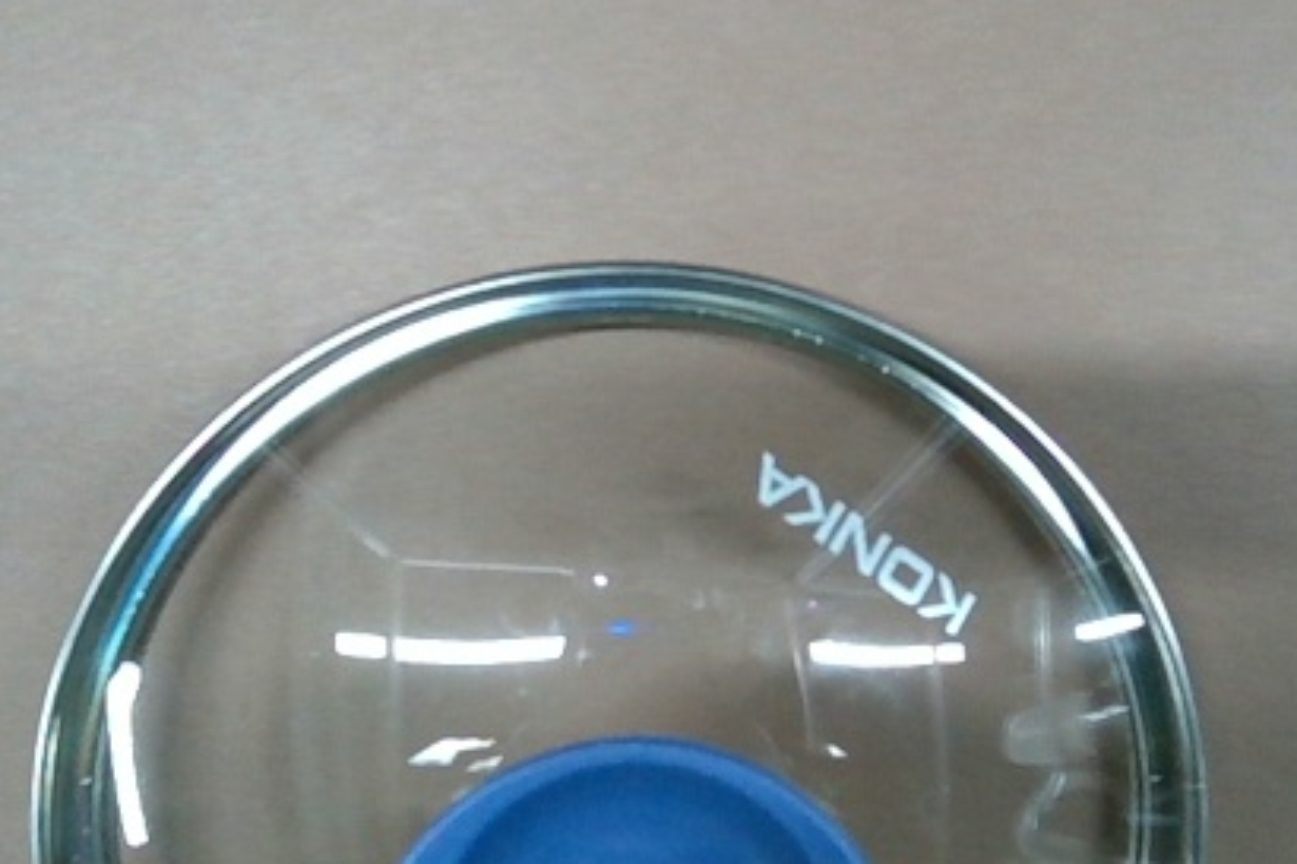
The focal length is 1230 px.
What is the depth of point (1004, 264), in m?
0.183
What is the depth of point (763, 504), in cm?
18.3
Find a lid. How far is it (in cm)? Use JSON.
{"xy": [548, 511], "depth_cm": 18.3}
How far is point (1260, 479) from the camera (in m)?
0.188
